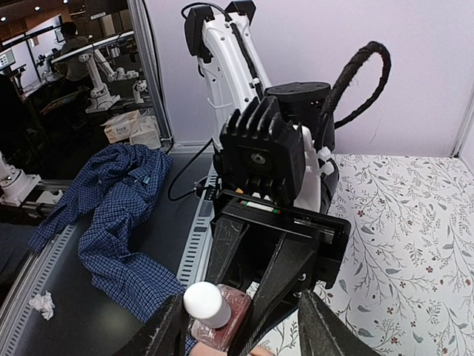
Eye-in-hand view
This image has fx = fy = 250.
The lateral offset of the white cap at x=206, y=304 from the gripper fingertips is 1.4 centimetres left.
